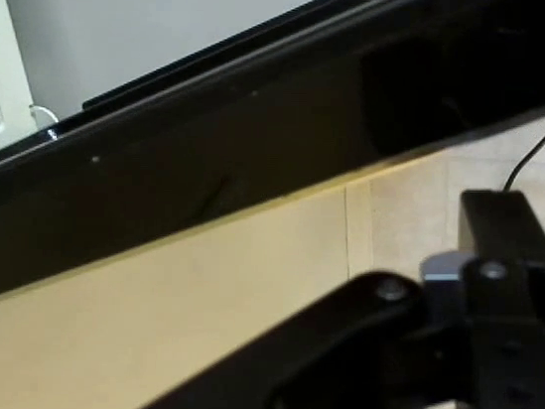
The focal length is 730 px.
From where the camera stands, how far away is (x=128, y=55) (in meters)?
0.509

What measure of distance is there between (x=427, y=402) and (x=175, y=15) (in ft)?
1.320

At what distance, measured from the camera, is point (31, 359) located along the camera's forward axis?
0.517 meters

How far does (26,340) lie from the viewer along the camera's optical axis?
1.674 feet

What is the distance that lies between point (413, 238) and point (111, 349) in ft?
2.767

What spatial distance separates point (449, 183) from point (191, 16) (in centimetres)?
88.2

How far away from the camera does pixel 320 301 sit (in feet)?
0.390

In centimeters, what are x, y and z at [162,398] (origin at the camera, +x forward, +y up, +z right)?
(10.1, -2.5, -1.4)

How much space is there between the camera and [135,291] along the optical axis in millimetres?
627

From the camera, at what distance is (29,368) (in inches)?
20.28

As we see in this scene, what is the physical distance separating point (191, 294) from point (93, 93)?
257 millimetres

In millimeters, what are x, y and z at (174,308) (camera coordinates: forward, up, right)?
(693, -94, -88)

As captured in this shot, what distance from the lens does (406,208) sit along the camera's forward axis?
1.329m

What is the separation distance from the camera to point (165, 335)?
0.682 m

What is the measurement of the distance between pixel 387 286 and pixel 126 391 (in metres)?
0.541

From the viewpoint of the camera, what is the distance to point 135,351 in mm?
640

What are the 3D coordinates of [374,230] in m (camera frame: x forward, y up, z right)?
(1.374, -0.050, 0.195)

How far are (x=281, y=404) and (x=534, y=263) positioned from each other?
0.187 feet
